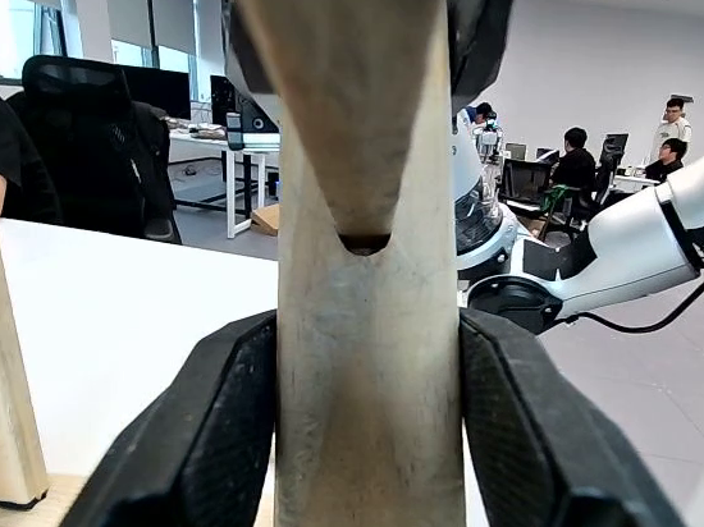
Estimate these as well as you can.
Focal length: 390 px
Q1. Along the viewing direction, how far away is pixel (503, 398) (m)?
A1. Maybe 0.062 m.

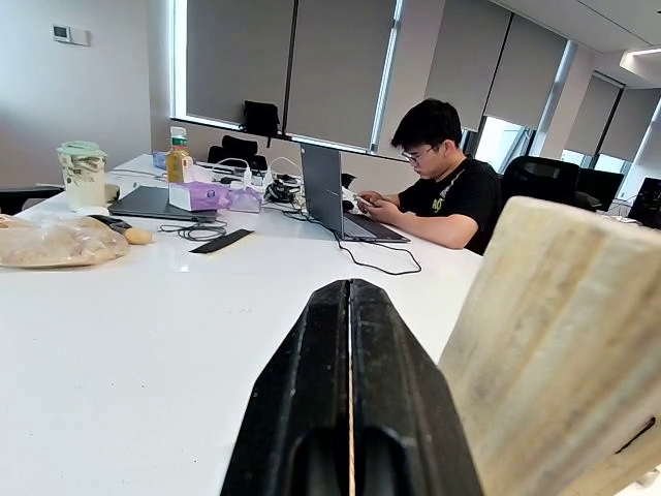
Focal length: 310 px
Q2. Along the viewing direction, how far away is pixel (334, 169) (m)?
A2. Maybe 0.829 m.

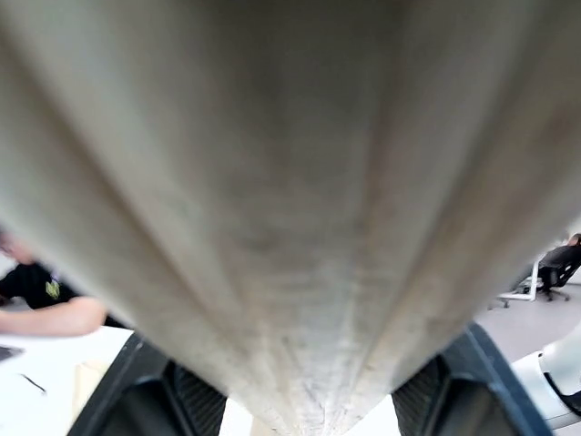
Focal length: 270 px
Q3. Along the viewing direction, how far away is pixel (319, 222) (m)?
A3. Maybe 0.042 m.

